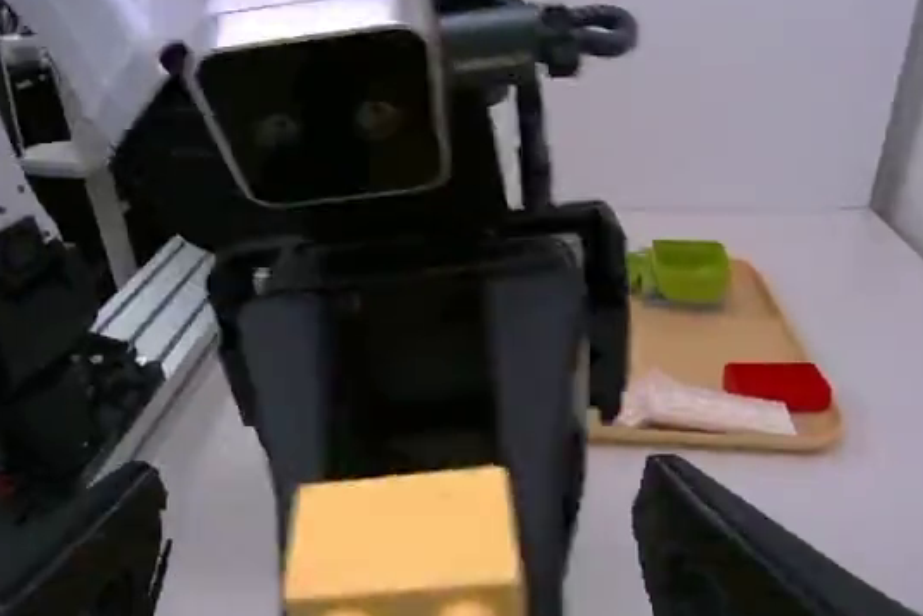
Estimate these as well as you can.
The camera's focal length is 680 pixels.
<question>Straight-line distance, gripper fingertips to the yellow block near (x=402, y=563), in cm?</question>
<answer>Approximately 0.9 centimetres.</answer>
